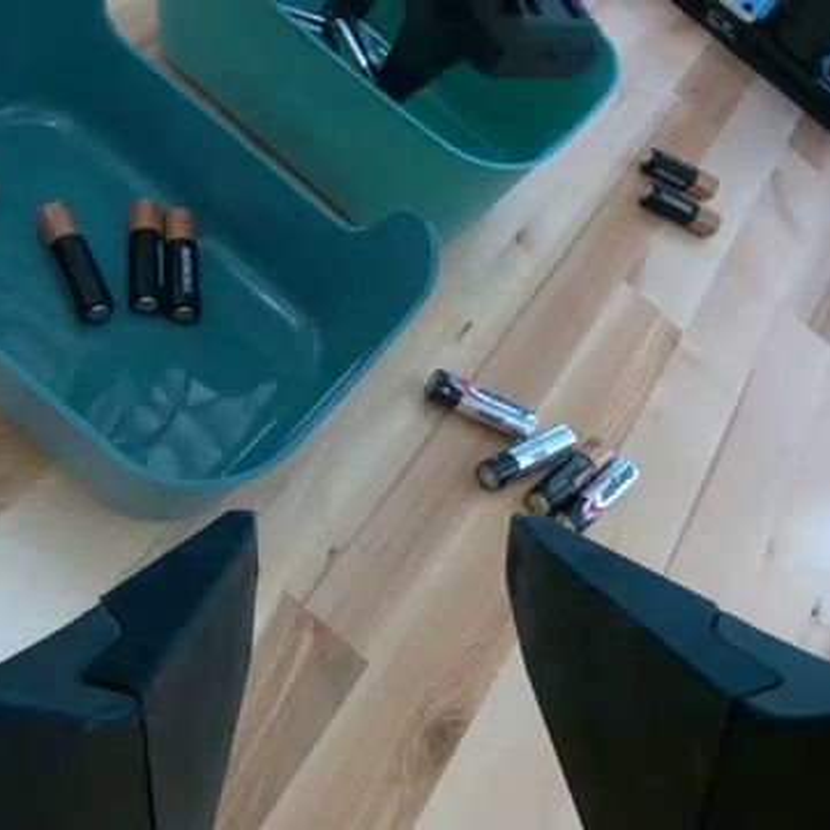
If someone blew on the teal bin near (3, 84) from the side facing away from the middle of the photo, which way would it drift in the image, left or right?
Right.
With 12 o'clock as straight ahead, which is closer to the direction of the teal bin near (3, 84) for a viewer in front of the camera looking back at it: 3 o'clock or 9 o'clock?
3 o'clock.
